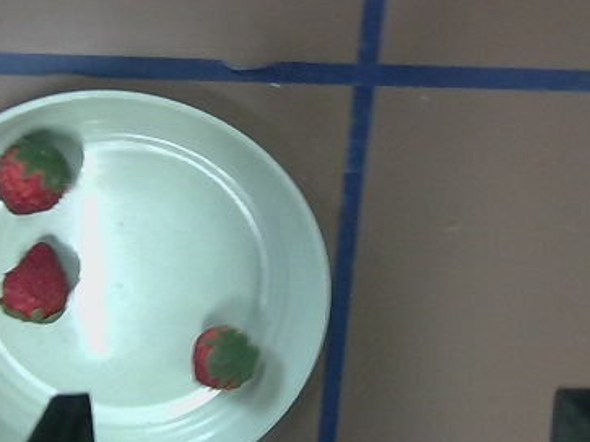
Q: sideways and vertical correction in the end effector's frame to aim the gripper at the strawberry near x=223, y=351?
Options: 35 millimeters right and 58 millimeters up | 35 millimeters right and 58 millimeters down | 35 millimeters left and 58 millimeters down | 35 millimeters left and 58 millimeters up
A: 35 millimeters left and 58 millimeters down
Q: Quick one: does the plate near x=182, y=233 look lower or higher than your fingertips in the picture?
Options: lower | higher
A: higher
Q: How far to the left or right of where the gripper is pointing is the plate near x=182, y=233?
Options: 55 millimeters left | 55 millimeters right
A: 55 millimeters left
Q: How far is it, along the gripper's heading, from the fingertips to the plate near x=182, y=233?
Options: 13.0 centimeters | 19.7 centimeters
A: 19.7 centimeters
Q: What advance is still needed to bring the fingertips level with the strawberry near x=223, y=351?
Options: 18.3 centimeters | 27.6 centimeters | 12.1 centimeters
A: 18.3 centimeters
